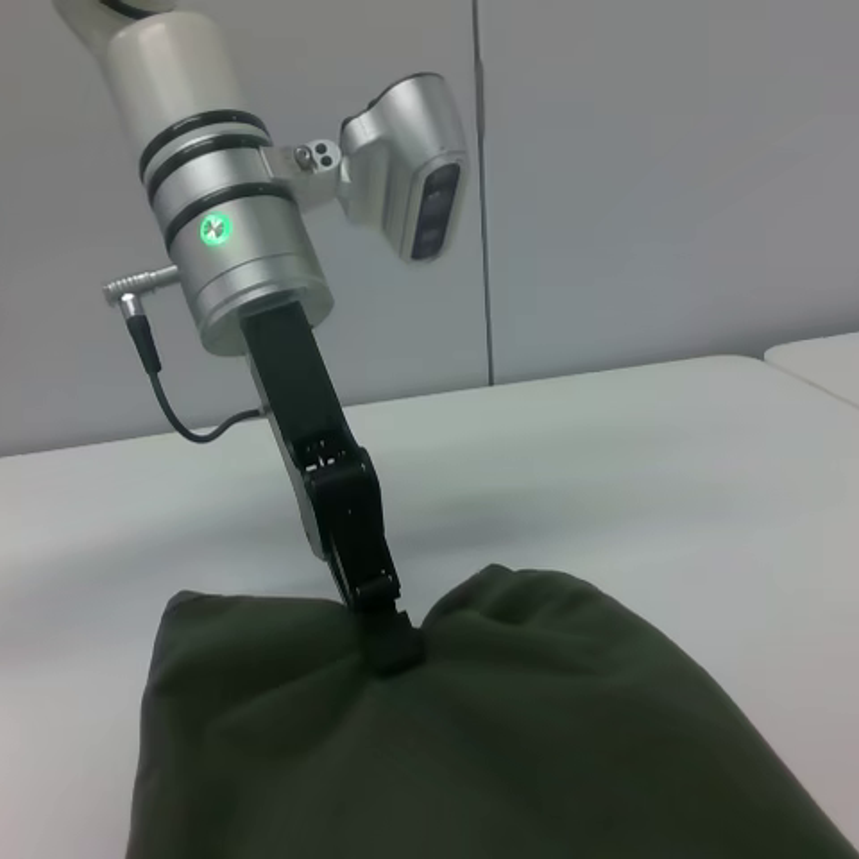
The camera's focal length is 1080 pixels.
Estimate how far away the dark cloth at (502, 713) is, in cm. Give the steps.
Physical span ~ 22.1 cm
Edge pixels: (142, 713), (741, 713)
Span in the image = 741 - 142 = 599 px
Depth = focal length * physical span / span in the image = 1080 * 22.1 / 599 = 39.8 cm
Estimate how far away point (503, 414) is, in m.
0.748
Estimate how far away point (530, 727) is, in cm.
38.7
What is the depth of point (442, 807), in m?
0.362
